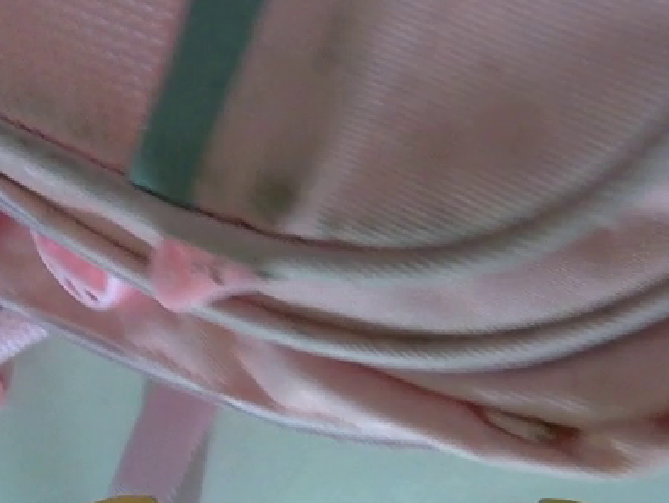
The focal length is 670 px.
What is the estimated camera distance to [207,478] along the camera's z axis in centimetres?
21.7

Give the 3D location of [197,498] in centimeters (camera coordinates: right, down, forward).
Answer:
(-4.6, 8.4, 22.0)

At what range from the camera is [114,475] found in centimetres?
22.7

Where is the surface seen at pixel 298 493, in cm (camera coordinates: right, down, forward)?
(-1.1, 7.8, 20.9)

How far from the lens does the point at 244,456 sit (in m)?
0.21

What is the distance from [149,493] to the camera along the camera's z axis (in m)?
0.22

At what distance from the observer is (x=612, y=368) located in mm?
107

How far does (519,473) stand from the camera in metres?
0.19

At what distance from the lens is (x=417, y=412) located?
12.0 cm

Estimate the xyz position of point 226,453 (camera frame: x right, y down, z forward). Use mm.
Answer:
(-35, 66, 214)

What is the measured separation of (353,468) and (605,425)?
0.357 feet

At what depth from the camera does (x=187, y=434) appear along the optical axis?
217mm

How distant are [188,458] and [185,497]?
15 millimetres

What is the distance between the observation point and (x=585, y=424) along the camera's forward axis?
11.0 centimetres
